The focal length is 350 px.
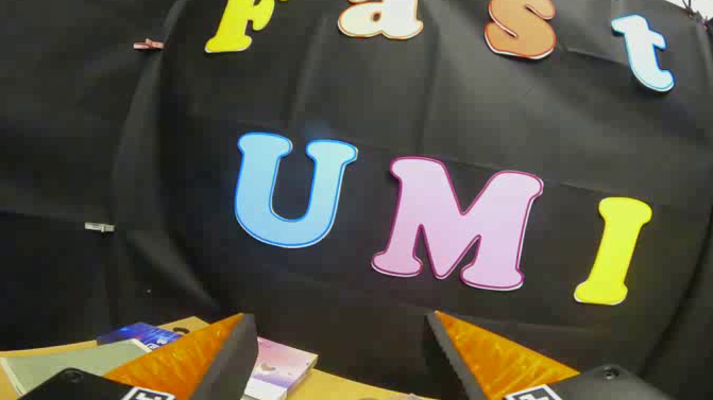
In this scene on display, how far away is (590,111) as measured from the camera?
0.67 m

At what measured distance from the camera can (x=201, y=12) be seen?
1062 millimetres

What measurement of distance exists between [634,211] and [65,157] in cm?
159.5

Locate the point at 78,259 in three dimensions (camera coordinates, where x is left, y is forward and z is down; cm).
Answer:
(89.8, 85.1, 24.4)

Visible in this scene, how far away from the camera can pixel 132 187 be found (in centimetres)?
99.5

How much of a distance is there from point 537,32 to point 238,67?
2.866 feet

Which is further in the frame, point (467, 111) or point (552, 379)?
point (467, 111)

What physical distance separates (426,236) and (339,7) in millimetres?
774

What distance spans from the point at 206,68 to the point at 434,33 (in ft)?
2.40

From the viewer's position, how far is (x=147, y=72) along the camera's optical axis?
1047mm

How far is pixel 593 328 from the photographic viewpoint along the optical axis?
24.77 inches

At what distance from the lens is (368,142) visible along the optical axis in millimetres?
816

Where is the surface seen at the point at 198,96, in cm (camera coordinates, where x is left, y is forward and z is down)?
(51.2, 99.6, -37.9)

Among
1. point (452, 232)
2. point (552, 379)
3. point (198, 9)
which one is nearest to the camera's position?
point (552, 379)

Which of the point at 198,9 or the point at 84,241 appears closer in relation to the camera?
the point at 84,241

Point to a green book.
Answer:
[67, 361]

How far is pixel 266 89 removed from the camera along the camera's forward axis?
36.09 inches

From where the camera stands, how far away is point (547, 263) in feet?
2.23
